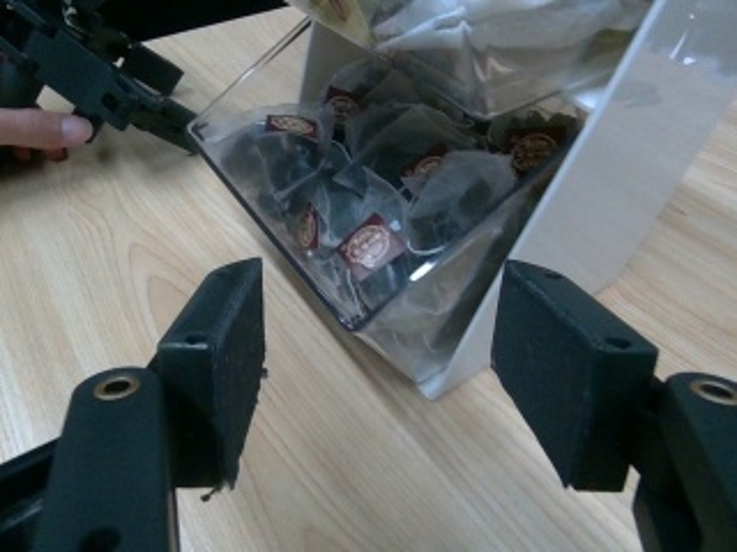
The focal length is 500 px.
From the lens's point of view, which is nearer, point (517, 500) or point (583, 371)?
point (583, 371)

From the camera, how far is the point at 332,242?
0.623 feet

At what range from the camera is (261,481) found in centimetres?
18.8

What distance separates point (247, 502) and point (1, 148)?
0.278 meters

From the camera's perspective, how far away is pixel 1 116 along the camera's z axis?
25.9 cm

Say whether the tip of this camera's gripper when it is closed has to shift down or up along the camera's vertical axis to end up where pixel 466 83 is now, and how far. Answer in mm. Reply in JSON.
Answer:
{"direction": "up", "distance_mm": 52}

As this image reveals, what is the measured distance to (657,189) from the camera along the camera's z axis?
0.688 feet

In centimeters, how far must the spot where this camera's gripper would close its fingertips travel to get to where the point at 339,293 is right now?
6.5

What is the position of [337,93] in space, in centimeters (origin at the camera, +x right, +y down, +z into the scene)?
(-1.4, -8.0, 21.8)

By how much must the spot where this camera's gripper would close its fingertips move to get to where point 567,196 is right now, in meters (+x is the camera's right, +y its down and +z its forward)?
(0.061, -0.031, 0.047)

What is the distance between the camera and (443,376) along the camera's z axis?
0.206 metres

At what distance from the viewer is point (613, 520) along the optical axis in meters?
0.190

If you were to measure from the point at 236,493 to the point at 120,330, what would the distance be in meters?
0.100

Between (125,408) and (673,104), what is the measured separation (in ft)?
0.581

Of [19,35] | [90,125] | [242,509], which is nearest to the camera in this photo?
[242,509]

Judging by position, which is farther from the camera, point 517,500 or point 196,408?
point 517,500

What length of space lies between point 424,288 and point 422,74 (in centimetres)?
6.6

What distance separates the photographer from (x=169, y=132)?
0.297 m

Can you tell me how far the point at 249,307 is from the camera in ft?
0.294

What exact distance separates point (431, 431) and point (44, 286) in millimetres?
205

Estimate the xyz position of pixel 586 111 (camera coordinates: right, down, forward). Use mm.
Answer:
(59, -45, 141)

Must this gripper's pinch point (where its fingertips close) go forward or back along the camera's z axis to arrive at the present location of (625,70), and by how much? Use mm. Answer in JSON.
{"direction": "forward", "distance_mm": 18}

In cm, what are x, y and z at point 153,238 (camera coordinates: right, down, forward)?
(-12.2, -2.1, 27.4)

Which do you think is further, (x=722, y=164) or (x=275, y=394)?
(x=722, y=164)

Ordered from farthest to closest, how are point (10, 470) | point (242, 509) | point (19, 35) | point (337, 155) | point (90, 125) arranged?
point (90, 125)
point (19, 35)
point (337, 155)
point (242, 509)
point (10, 470)

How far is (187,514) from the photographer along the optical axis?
17.8cm

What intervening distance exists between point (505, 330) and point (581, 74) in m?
0.080
